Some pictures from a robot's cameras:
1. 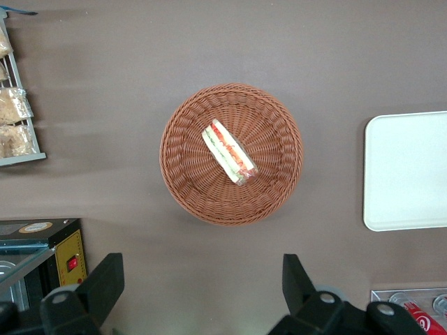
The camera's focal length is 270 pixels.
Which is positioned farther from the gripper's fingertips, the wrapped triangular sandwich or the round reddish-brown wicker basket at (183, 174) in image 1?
The round reddish-brown wicker basket.
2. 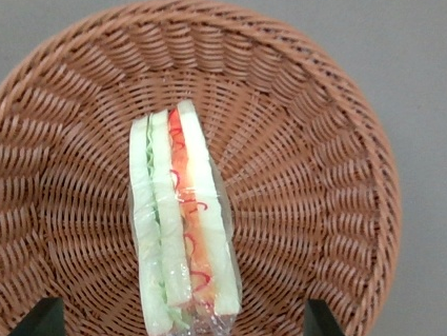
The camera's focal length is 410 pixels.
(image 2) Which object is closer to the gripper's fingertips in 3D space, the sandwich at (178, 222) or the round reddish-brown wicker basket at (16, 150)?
The sandwich.
